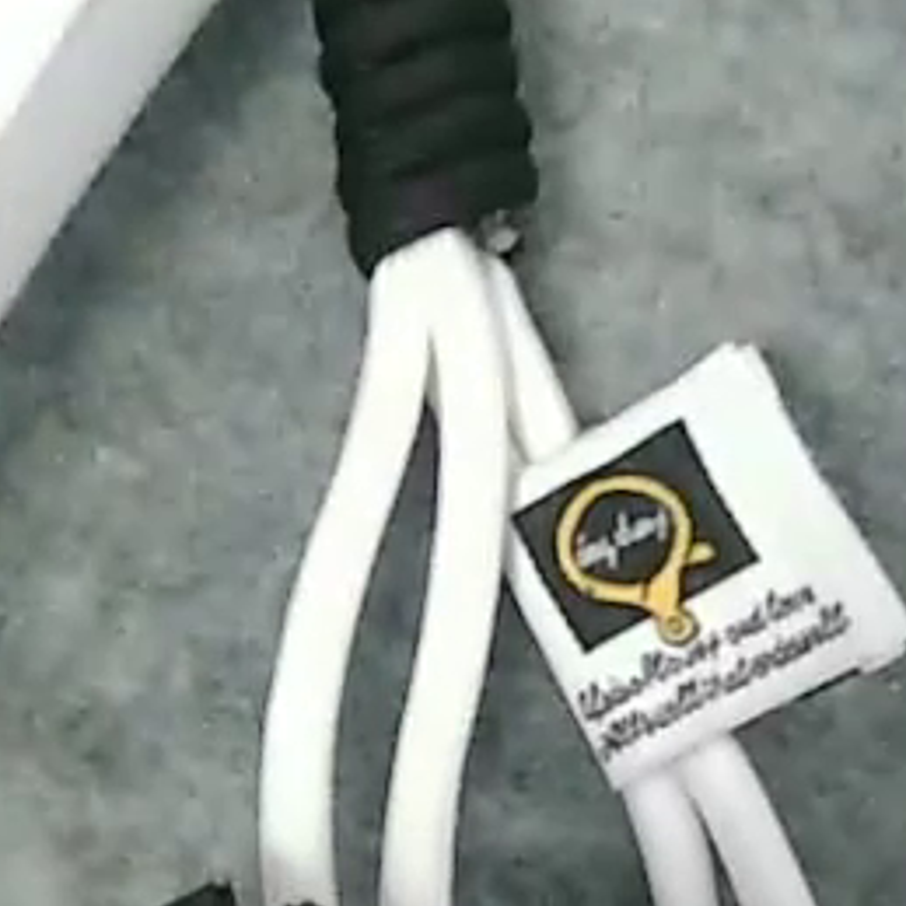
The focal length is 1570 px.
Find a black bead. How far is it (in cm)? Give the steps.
Position in the image: (421, 68)
Edge pixels: (319, 76), (517, 51)
Size in the image = sqrt((517 - 319)^2 + (76 - 51)^2) = 200 px
True size ≈ 2.0 cm
Depth = focal length * true size / size in the image = 1570 * 2.0 / 200 = 15.7 cm
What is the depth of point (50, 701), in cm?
16.9
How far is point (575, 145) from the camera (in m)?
0.157
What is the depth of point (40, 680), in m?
0.169
